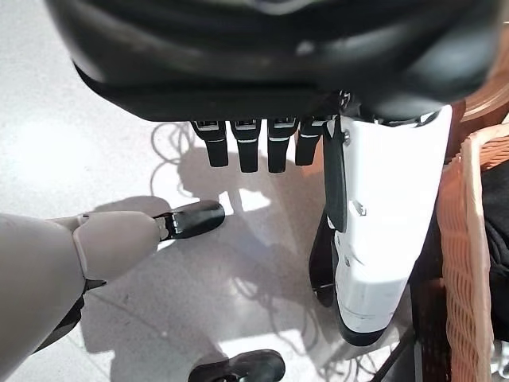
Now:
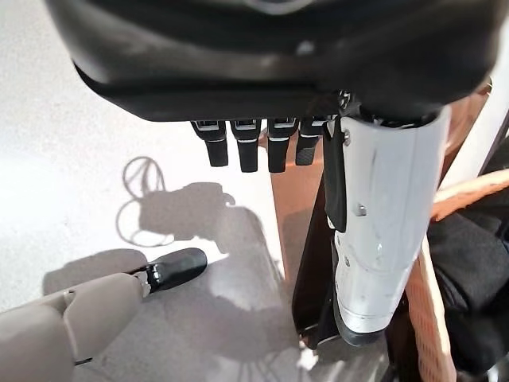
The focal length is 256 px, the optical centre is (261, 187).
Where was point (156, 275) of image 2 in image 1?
[174, 224]
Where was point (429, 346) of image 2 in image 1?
[463, 307]
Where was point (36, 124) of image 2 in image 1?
[55, 67]
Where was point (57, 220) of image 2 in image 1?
[79, 164]
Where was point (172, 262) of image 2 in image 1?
[191, 212]
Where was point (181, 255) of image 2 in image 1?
[200, 206]
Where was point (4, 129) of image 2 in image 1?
[25, 71]
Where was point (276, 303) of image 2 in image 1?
[293, 260]
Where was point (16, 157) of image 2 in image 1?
[38, 100]
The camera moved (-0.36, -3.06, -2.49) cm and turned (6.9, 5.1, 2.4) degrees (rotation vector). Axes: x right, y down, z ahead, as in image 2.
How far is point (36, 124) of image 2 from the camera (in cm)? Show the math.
Same point in image 1: (55, 67)
Lens distortion: small
Without the rotation = (55, 67) rotated by (-6.9, -5.1, -2.4) degrees = (21, 104)
Disparity in y = 104 − 124 = -20 px
Pixels from centre = 104 − 187 = -83 px
Depth = (focal length × move down − pixels from centre × move ahead) / disparity = (256 × (-3.06) − (-83) × (-2.49)) / (-20) = (-783.36 − 206.67) / (-20) = -990.03 / (-20) = 49.5 cm
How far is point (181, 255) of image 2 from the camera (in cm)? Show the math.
Same point in image 1: (200, 206)
Lens distortion: small
Without the rotation = (200, 206) rotated by (-6.9, -5.1, -2.4) degrees = (176, 242)
Disparity in y = 242 − 255 = -13 px
Pixels from centre = 242 − 187 = 55 px
Depth = (focal length × move down − pixels from centre × move ahead) / disparity = (256 × (-3.06) − 55 × (-2.49)) / (-13) = (-783.36 − (-136.95)) / (-13) = -646.41 / (-13) = 49.7 cm
